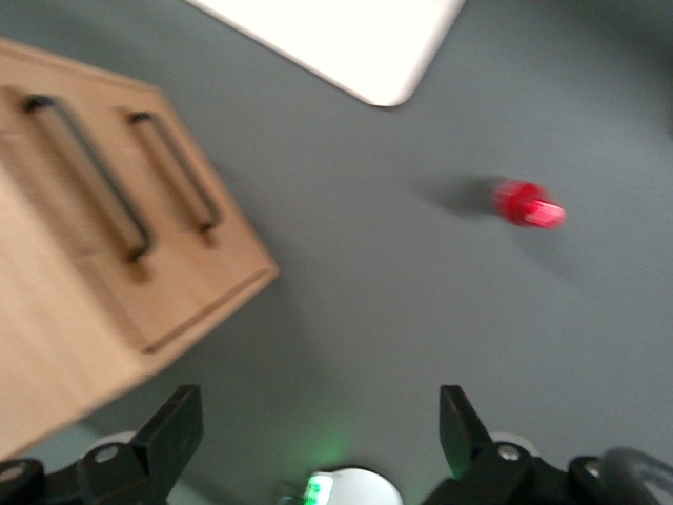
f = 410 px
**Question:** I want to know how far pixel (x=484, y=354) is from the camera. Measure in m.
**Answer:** Approx. 0.622 m

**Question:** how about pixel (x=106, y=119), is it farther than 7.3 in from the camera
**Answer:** Yes

